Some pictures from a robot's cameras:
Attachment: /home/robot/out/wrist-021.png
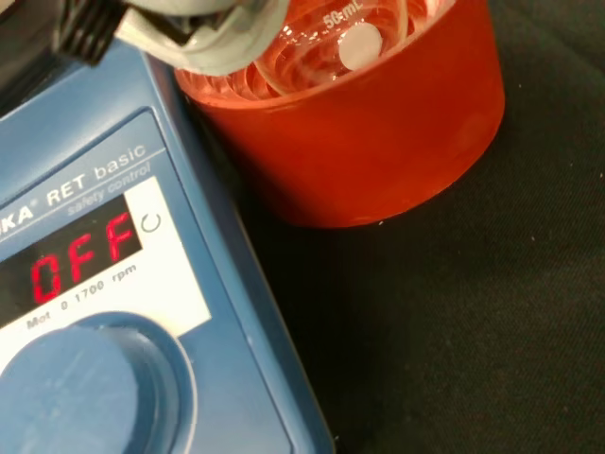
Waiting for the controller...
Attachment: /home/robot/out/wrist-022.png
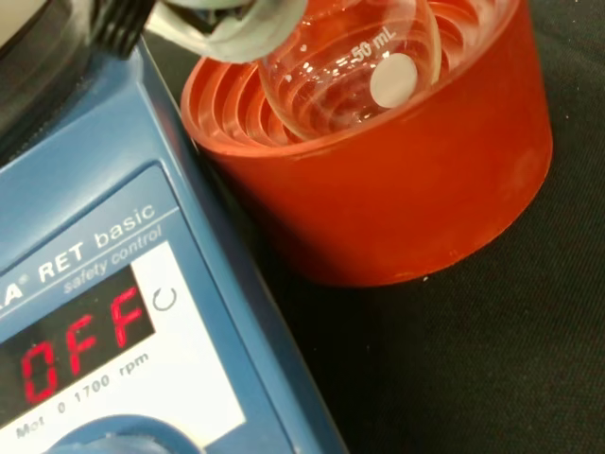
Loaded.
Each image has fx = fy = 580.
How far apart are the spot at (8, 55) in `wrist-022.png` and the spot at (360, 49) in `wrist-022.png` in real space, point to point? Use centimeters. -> Measured point to point, the spot at (8, 55) in `wrist-022.png` and the spot at (360, 49) in `wrist-022.png` are 9.2 cm apart.
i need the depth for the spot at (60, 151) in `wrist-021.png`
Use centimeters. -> The spot at (60, 151) in `wrist-021.png` sits 14.7 cm from the camera.
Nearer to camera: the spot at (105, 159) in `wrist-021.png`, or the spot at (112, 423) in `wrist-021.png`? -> For the spot at (105, 159) in `wrist-021.png` versus the spot at (112, 423) in `wrist-021.png`, closer to the camera is the spot at (112, 423) in `wrist-021.png`.
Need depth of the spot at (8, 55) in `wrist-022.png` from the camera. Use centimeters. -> Along the camera's viewing axis, the spot at (8, 55) in `wrist-022.png` is 15.3 cm out.
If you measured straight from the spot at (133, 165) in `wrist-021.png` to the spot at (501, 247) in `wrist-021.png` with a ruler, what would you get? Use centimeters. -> Measured in 3D, the distance from the spot at (133, 165) in `wrist-021.png` to the spot at (501, 247) in `wrist-021.png` is 9.5 cm.
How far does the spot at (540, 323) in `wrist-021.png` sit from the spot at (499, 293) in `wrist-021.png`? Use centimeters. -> The Euclidean distance from the spot at (499, 293) in `wrist-021.png` to the spot at (540, 323) in `wrist-021.png` measures 1.2 cm.
